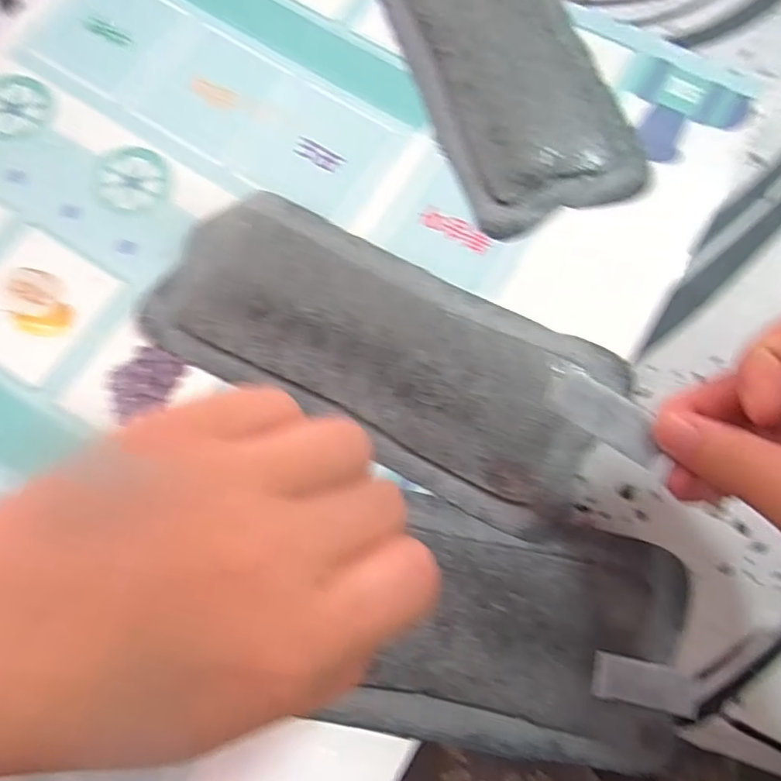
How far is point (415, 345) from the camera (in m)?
0.264
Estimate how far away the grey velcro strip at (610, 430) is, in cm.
21.5
